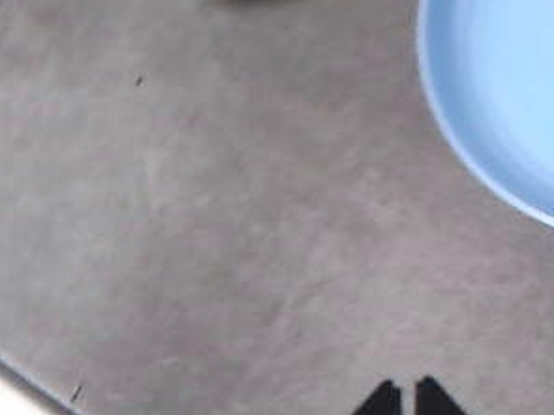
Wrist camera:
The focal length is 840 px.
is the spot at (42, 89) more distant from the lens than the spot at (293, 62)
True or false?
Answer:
True
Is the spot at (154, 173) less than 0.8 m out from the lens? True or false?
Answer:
True
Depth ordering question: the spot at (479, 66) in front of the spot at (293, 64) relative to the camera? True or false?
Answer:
True
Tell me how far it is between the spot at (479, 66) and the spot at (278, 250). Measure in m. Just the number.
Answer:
0.120
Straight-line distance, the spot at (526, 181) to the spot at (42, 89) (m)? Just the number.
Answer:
0.277
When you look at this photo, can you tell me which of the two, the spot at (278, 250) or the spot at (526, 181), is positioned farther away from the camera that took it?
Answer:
spot at (278, 250)
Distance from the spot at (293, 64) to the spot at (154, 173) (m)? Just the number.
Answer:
0.086
